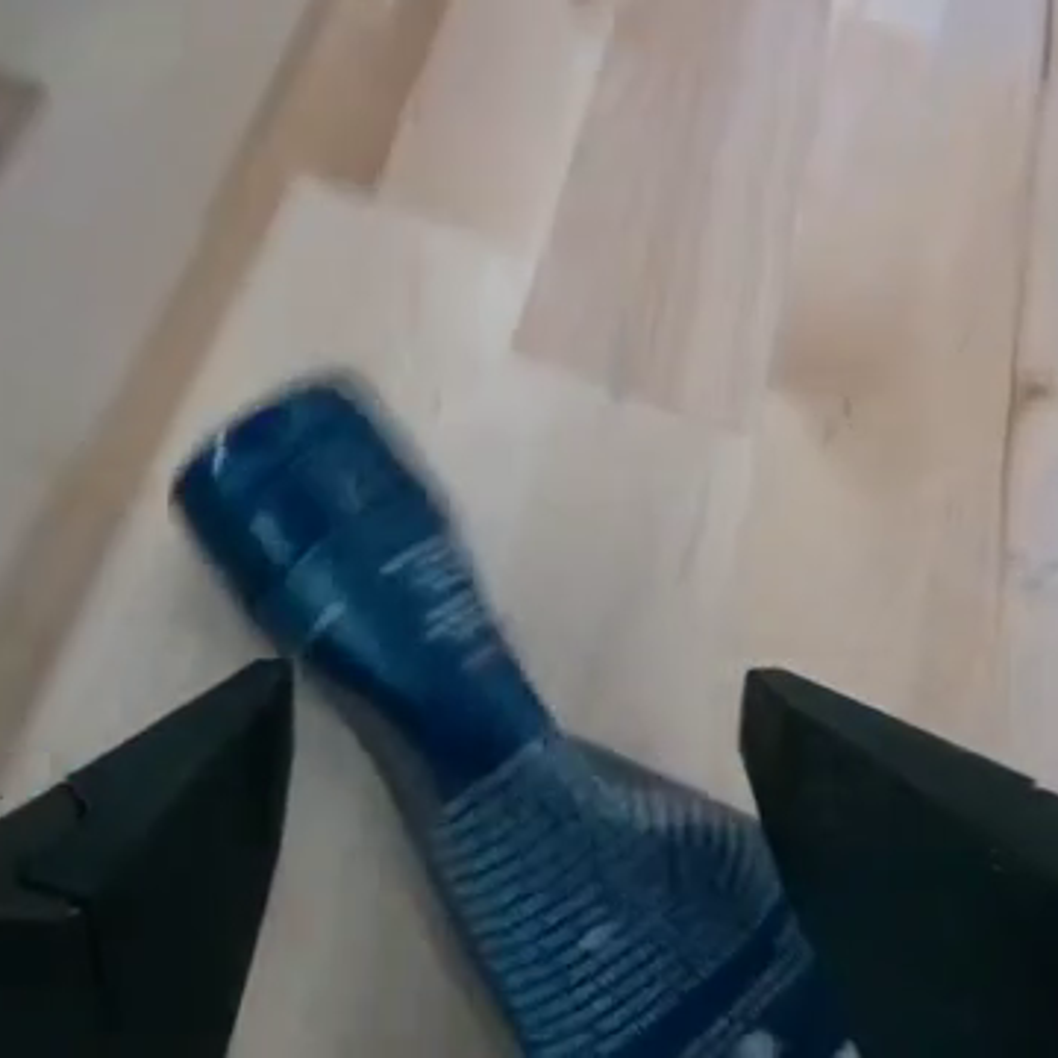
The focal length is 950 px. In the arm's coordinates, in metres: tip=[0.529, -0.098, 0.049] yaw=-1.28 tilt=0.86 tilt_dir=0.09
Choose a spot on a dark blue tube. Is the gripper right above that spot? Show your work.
Dark blue tube: pixel (380, 615)
Where the gripper would land: (515, 709)
Offset right in the image ~ -0.017 m
Offset up in the image ~ 0.009 m
Image right, in the arm's axes = (cos(yaw), sin(yaw)) = (cos(-1.28), sin(-1.28)) = (0.287, -0.958)
Image up, in the arm's axes = (-sin(yaw), cos(yaw)) = (0.958, 0.287)
Move = offset right * image right + offset up * image up = -0.017 * (0.287, -0.958) + 0.009 * (0.958, 0.287) = (0.004, 0.019) m
Goal = tip + move = (0.529, -0.098) + (0.004, 0.019) = (0.533, -0.079) m
Length of the move = sqrt(0.004**2 + 0.019**2) = 0.019 m
Lined up (within 0.02 m)? 0.019 < 0.02, so yes
